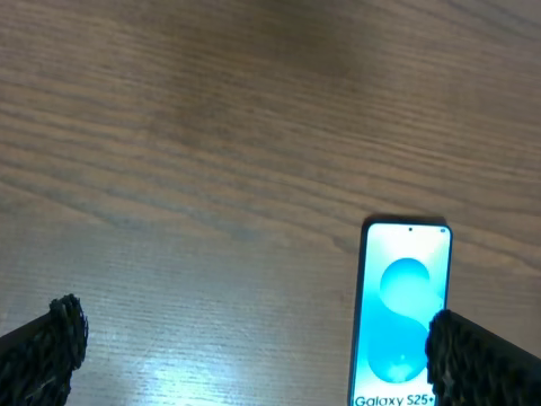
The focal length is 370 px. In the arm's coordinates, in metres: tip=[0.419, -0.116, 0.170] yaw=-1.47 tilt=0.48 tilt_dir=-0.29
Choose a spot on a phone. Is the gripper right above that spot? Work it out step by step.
Phone: at (405, 254)
Going straight down, the gripper lands at: (207, 245)
Offset right in the image ≈ 0.154 m
Offset up in the image ≈ -0.009 m
Image right, in the arm's axes = (cos(yaw), sin(yaw)) = (cos(-1.47), sin(-1.47)) = (0.101, -0.995)
Image up, in the arm's axes = (-sin(yaw), cos(yaw)) = (0.995, 0.101)
Move = offset right * image right + offset up * image up = 0.154 * (0.101, -0.995) + (-0.009) * (0.995, 0.101) = (0.007, -0.154) m
New position = tip + move = (0.419, -0.116) + (0.007, -0.154) = (0.426, -0.270) m
Distance to move = sqrt(0.007^2 + (-0.154)^2) = 0.154 m
Lined up (within 0.02 m)? 0.154 >= 0.02, so no
